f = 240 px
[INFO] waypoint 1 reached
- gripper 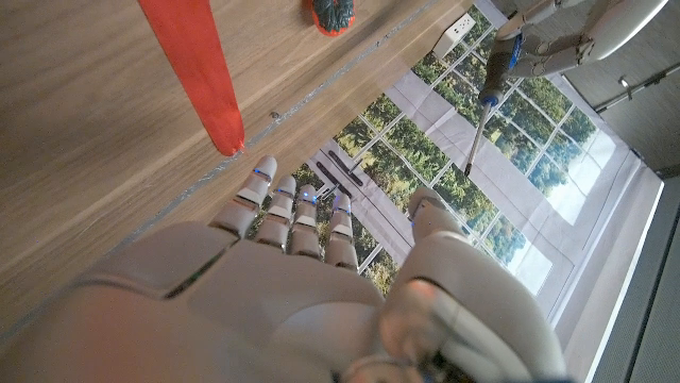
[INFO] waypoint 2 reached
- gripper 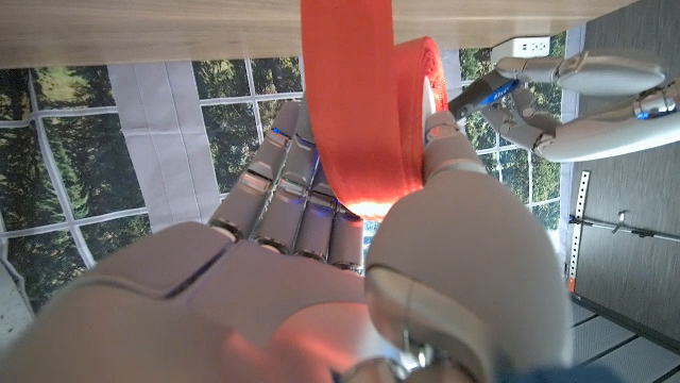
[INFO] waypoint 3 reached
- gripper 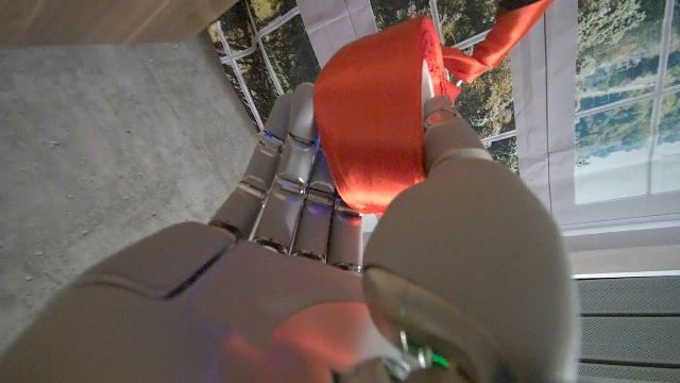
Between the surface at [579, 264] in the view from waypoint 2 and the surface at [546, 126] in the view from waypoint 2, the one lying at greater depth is the surface at [579, 264] in the view from waypoint 2.
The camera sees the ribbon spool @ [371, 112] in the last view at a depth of 92 millimetres.
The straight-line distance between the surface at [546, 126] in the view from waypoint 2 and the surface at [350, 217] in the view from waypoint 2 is 283 millimetres.
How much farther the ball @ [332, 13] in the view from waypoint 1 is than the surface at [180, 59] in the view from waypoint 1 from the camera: 45 millimetres.
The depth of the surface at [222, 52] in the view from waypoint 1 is 194 millimetres.
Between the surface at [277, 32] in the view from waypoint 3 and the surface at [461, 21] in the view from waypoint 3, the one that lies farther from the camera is the surface at [277, 32] in the view from waypoint 3.
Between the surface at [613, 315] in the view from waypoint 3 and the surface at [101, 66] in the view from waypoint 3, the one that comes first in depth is the surface at [101, 66] in the view from waypoint 3.
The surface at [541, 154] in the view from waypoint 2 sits 265 millimetres from the camera.
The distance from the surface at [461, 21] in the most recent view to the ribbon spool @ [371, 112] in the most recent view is 522 millimetres.
